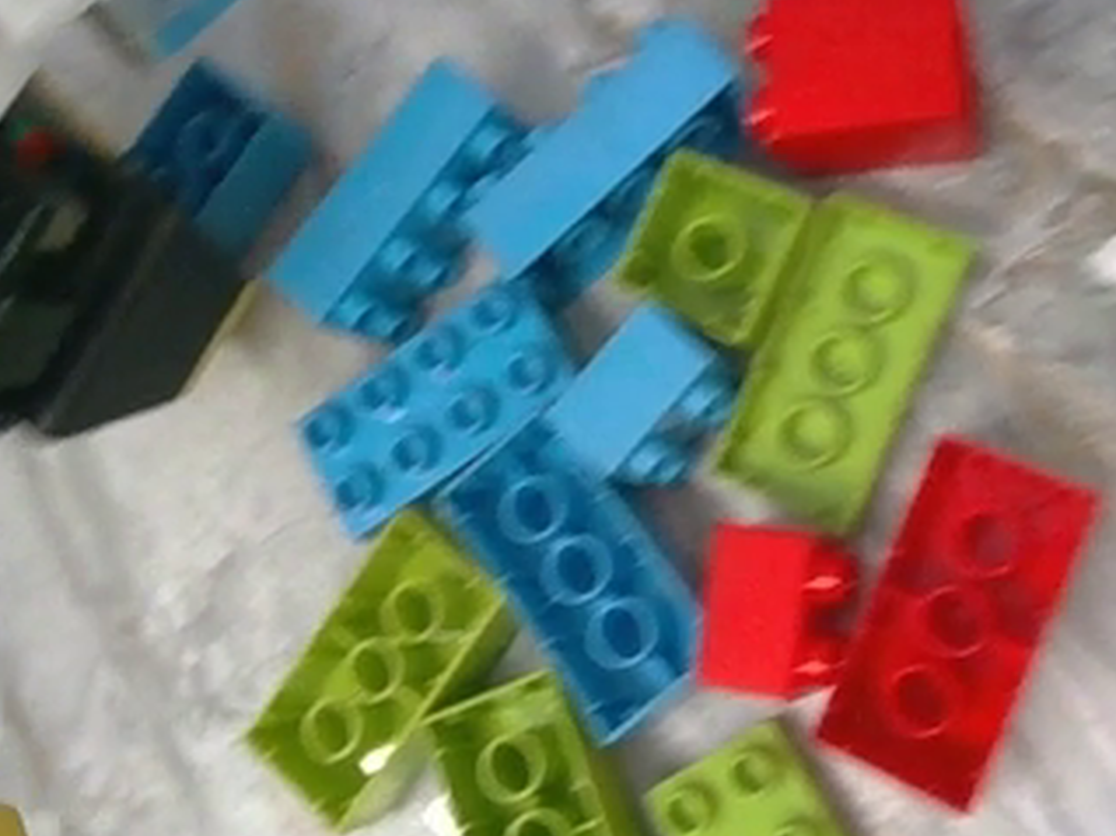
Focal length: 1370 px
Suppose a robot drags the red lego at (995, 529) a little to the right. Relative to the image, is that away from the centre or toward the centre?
away from the centre
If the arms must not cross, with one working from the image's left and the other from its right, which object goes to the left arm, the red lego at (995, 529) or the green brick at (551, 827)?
the green brick
